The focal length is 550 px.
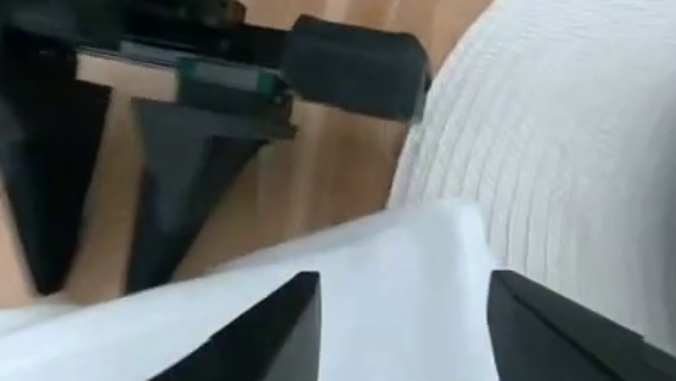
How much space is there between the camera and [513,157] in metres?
0.184

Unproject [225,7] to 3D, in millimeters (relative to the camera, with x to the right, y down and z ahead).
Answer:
(-34, -55, 169)

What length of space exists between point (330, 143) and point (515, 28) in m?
0.083

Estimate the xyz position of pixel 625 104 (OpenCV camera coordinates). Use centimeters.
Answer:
(9.9, -2.9, 18.7)

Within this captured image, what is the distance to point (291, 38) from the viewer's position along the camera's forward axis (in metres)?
0.135

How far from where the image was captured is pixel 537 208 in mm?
176

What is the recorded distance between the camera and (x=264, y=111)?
16.0 centimetres

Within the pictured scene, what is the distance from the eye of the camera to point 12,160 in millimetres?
173

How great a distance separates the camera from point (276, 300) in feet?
0.290

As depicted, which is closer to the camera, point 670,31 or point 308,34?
point 308,34

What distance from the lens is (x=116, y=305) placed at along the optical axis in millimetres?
181

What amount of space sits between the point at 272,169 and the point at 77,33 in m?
0.073

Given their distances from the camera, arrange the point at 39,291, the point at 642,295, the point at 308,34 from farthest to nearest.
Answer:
the point at 39,291, the point at 642,295, the point at 308,34

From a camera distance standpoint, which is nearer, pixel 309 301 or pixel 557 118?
pixel 309 301

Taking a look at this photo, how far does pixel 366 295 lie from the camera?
0.563ft

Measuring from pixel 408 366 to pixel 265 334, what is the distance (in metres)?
0.097

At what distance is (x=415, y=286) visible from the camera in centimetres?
17.1

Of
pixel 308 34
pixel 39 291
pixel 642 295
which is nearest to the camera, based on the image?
pixel 308 34

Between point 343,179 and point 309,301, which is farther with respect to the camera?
point 343,179

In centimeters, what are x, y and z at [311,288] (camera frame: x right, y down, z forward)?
(-0.4, 1.7, 9.4)

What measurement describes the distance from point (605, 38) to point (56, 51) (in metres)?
0.191

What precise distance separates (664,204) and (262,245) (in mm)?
129

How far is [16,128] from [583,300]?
17.9cm
